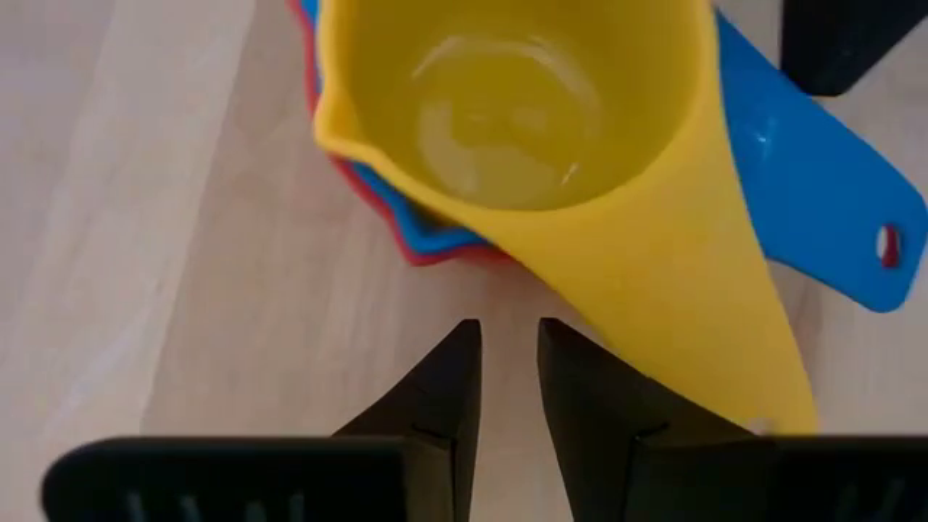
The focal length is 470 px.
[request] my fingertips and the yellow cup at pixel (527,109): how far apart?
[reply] About 5.6 cm from the yellow cup at pixel (527,109).
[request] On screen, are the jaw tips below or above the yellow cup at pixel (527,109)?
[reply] In the photo, the jaw tips are below the yellow cup at pixel (527,109).
